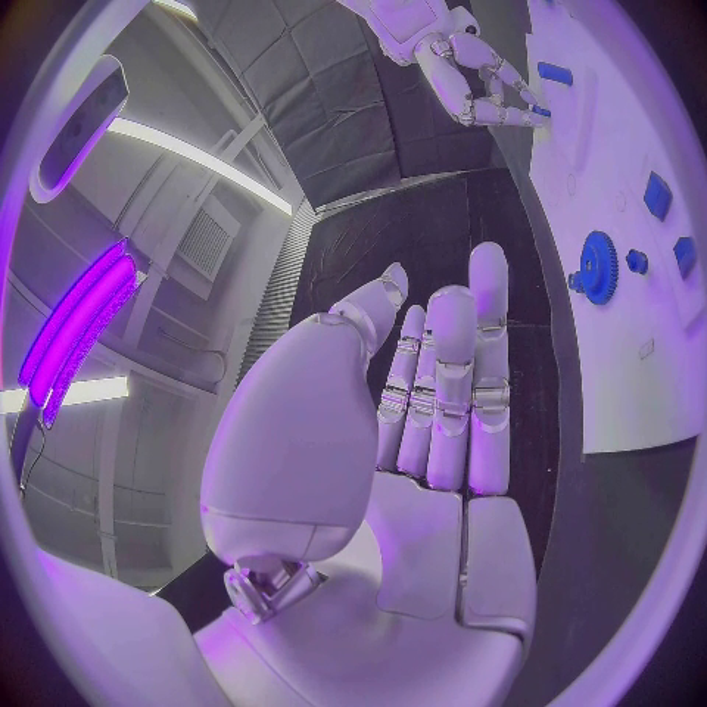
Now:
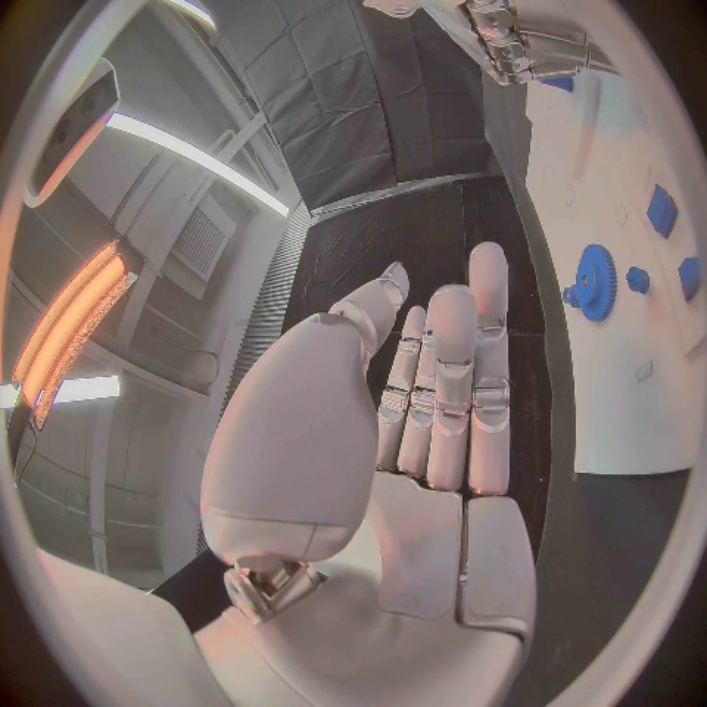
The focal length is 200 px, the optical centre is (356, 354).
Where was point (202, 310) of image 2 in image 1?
[208, 309]
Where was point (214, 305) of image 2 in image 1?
[220, 305]
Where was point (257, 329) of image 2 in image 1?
[263, 326]
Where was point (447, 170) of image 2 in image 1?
[450, 163]
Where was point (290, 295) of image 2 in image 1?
[296, 292]
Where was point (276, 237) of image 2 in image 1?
[280, 236]
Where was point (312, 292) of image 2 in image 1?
[318, 288]
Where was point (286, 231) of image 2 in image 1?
[291, 229]
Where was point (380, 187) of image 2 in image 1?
[384, 184]
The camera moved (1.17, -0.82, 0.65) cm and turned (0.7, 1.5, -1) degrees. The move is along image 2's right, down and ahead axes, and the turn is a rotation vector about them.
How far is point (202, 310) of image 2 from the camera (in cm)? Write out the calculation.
Same point in image 1: (208, 309)
Lens distortion: too large to triangulate
Depth ≈ 143.7 cm
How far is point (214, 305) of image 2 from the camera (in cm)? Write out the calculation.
Same point in image 1: (220, 305)
Lens distortion: too large to triangulate
Depth ≈ 148.3 cm
